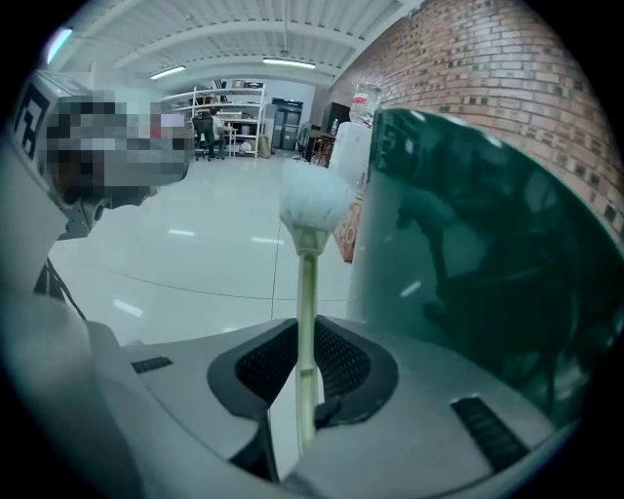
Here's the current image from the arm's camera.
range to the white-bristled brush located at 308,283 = 110 millimetres
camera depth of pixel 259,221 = 1043 millimetres
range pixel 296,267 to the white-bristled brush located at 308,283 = 658 millimetres
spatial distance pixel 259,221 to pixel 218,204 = 482 millimetres
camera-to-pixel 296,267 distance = 759 millimetres
